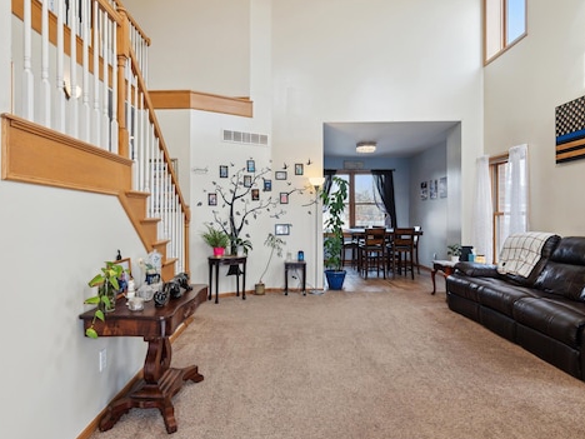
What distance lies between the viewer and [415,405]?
2.52 meters

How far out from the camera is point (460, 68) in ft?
20.6

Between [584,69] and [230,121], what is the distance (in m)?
4.24

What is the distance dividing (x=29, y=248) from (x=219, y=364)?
6.30 ft

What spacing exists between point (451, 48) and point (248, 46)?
3195 millimetres

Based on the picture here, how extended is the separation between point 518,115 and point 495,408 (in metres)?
4.17

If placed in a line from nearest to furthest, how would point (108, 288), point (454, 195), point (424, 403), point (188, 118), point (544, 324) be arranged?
1. point (108, 288)
2. point (424, 403)
3. point (544, 324)
4. point (188, 118)
5. point (454, 195)

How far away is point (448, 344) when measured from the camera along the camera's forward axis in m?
3.71

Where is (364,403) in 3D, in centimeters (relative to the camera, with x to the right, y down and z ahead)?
(44, 114, 254)

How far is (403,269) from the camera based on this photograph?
8401mm

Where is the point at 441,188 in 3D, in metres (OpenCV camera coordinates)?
(2.90, -0.62, 7.92)

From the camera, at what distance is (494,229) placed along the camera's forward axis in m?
6.00

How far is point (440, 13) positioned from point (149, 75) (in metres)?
4.67

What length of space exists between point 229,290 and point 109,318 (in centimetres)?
388

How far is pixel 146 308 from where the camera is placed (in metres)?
2.15

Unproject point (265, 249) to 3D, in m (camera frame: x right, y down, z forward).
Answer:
(-0.42, 0.45, 6.13)

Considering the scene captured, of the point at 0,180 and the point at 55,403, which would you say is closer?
the point at 0,180

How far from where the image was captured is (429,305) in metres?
5.26

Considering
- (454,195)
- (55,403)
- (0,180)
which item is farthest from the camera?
(454,195)

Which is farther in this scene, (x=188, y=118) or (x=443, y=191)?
(x=443, y=191)

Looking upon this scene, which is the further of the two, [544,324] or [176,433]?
[544,324]

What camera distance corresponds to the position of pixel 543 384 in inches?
113

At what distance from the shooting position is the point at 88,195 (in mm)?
2056
